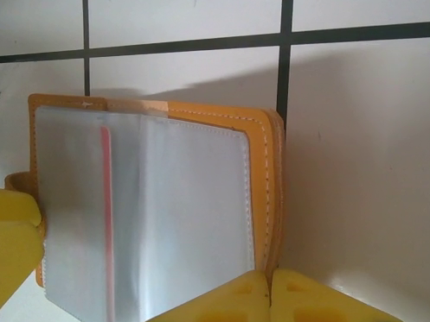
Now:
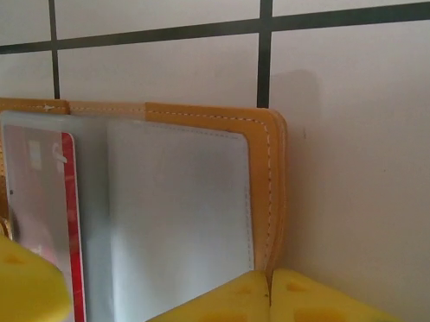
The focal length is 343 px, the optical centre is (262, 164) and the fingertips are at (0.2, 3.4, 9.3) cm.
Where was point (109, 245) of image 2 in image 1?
[135, 237]
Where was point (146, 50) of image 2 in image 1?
[173, 59]
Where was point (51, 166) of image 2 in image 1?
[86, 157]
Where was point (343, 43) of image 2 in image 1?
[356, 56]
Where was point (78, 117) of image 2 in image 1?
[113, 113]
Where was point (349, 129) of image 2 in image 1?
[359, 132]
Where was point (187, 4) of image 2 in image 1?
[213, 19]
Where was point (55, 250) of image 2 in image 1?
[87, 236]
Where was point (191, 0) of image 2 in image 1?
[217, 15]
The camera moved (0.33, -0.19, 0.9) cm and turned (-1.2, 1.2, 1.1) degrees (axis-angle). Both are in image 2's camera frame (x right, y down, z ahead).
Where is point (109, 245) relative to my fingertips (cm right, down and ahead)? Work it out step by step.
In image 1: (135, 237)
Lens distortion: small
Corrected for the turn = (135, 237) rotated by (1.2, -1.2, -1.1) degrees = (129, 233)
Parallax in x = 129 − 109 = 20 px
Pixels from centre = 129 − 262 = -133 px
Depth = (focal length × move right − pixels from centre × move ahead) ÷ parallax = (343 × 0.33 − (-133) × 0.9) ÷ 20 = (113.19 − (-119.7)) ÷ 20 = 232.89 ÷ 20 = 11.6 cm
Right of the camera = (x − centre x) × depth ÷ focal length = (109 − 262) × 11.6 ÷ 343 = -5.2 cm
Down from the camera = (y − centre y) × depth ÷ focal length = (245 − 164) × 11.6 ÷ 343 = 2.7 cm
From the fingertips = (right, down, depth) − fingertips = (-5.2, 2.7, 11.6) − (0.2, 3.4, 9.3) = (-5.4, -0.7, 2.3) cm
Would the fingertips close on that exact spot? no
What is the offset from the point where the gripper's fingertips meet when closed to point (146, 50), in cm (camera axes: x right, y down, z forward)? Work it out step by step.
In image 1: (173, 59)
Lens distortion: small
Corrected for the turn = (173, 59) rotated by (1.2, -1.2, -1.1) degrees = (163, 52)
Parallax in x = 163 − 146 = 17 px
Pixels from centre = 163 − 262 = -99 px
Depth = (focal length × move right − pixels from centre × move ahead) ÷ parallax = (343 × 0.33 − (-99) × 0.9) ÷ 17 = (113.19 − (-89.1)) ÷ 17 = 202.29 ÷ 17 = 11.9 cm
Right of the camera = (x − centre x) × depth ÷ focal length = (146 − 262) × 11.9 ÷ 343 = -4.0 cm
Down from the camera = (y − centre y) × depth ÷ focal length = (50 − 164) × 11.9 ÷ 343 = -4.0 cm
From the fingertips = (right, down, depth) − fingertips = (-4.0, -4.0, 11.9) − (0.2, 3.4, 9.3) = (-4.2, -7.4, 2.6) cm
Would the fingertips close on that exact spot? no
